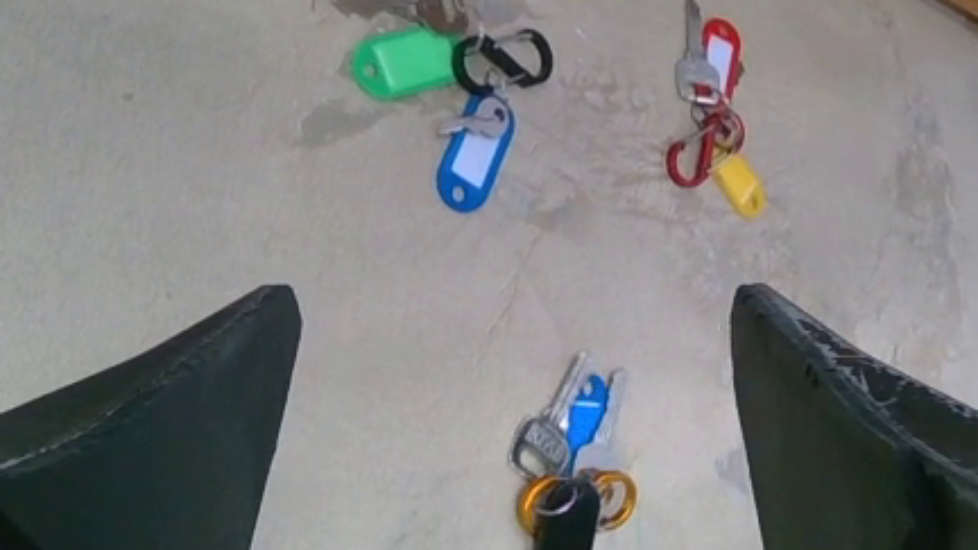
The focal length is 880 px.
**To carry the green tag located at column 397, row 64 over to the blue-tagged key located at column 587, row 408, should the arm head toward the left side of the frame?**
no

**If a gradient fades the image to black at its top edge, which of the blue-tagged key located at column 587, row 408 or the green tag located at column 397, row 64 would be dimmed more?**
the green tag

